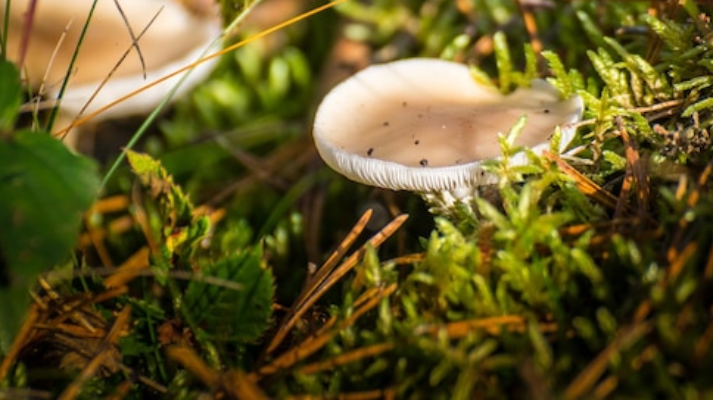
The distance from the camera to the brown pine needle @ (x=332, y=274) is 22.6 centimetres.
